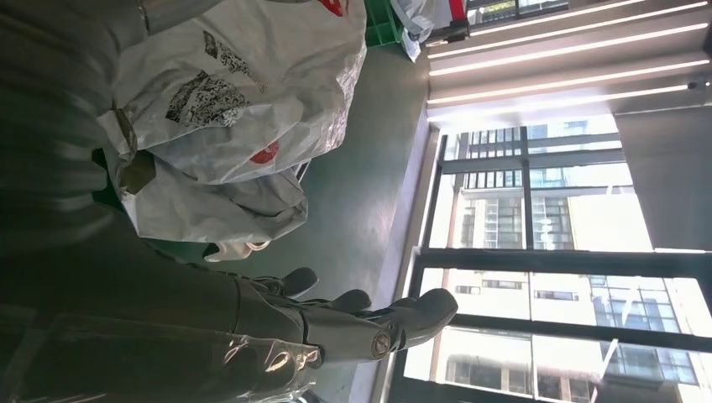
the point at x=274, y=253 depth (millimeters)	439
